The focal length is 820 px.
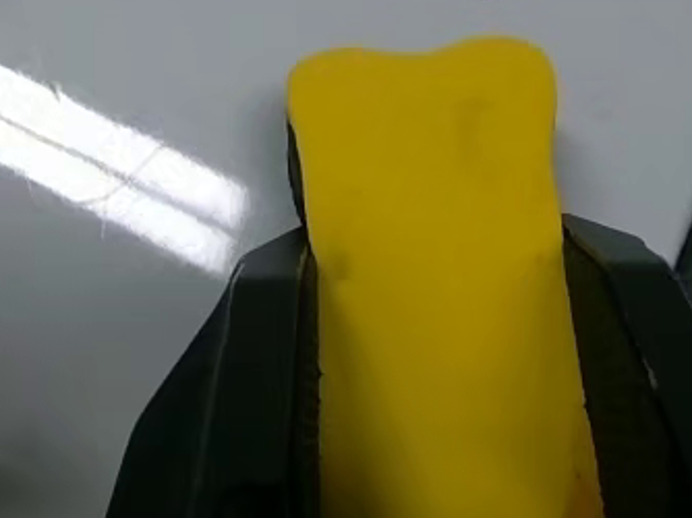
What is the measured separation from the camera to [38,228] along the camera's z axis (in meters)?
0.114

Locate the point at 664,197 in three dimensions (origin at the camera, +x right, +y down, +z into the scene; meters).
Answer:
(0.046, -0.009, 0.117)

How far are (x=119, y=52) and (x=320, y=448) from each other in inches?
2.63

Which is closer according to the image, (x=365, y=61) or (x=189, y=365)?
(x=189, y=365)

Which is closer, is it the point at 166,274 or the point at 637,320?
the point at 637,320

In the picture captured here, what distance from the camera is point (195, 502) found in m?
0.063

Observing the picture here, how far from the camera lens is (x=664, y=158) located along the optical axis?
4.66 inches

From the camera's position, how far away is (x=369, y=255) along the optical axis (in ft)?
0.315

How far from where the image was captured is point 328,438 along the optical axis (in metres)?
0.090

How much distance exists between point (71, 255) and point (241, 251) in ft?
0.076

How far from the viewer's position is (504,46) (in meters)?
0.107

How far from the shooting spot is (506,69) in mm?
105

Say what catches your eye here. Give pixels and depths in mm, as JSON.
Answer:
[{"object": "yellow eraser", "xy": [436, 307], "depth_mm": 94}]

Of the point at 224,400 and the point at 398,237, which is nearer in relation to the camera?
the point at 224,400

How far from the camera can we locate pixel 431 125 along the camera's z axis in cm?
10.2

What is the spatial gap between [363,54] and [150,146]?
34 millimetres

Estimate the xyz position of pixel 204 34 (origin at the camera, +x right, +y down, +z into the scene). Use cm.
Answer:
(-2.1, -3.4, 12.1)

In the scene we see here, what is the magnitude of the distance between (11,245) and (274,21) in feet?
0.164
